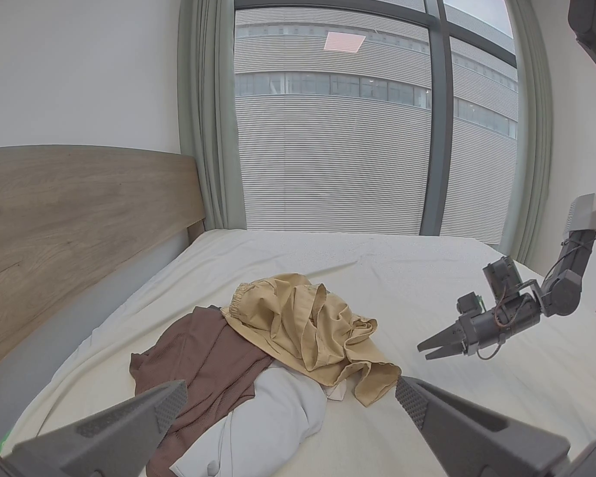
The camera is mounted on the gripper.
the spot at pixel column 234, row 411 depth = 0.26 metres.
the spot at pixel column 117, row 348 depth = 0.36 metres.
the spot at pixel column 477, row 241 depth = 1.41 metres.
the spot at pixel column 471, row 138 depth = 1.37 metres.
the spot at pixel column 250, row 211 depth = 1.52 metres.
